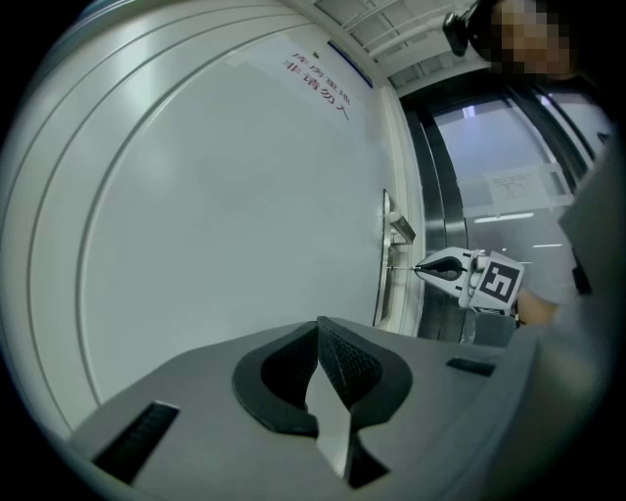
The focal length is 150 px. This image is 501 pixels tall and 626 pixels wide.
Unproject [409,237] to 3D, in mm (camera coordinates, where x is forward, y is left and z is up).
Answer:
(282, -197, 25)

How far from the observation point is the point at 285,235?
167mm

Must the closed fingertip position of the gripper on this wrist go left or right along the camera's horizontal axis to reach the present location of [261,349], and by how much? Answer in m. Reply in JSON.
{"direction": "left", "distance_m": 0.036}

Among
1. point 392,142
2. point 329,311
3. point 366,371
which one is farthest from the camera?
point 392,142

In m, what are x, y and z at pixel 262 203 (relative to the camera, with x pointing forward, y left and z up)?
(0.150, 0.058, 0.050)

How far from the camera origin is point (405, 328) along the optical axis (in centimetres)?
33.8

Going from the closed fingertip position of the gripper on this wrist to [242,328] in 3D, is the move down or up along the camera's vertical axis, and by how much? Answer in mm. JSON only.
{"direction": "down", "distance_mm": 26}

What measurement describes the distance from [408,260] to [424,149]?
2.737 feet

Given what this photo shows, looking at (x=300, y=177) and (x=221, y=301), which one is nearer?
(x=221, y=301)

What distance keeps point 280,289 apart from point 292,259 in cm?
3.7

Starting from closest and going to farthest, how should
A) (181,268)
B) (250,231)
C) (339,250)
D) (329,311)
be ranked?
(181,268)
(250,231)
(329,311)
(339,250)

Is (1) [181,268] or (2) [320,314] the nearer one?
(1) [181,268]

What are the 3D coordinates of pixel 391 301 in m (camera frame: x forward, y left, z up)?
(0.340, -0.192, -0.135)

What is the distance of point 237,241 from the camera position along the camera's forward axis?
0.132 m

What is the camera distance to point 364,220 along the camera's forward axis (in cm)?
28.0

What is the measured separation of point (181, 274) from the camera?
9.8cm

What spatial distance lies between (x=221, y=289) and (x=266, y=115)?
8.56 inches

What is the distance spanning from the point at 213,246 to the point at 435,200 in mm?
898

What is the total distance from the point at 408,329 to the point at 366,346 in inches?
15.74

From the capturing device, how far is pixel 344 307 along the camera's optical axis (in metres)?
0.229

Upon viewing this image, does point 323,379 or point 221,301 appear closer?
point 221,301

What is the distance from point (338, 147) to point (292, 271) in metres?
0.240

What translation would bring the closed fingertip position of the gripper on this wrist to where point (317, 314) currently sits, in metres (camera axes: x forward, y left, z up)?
(0.081, 0.006, -0.036)

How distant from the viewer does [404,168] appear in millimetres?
430

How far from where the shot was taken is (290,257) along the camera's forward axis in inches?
6.66

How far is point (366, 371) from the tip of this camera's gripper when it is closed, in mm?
54

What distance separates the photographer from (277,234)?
0.525ft
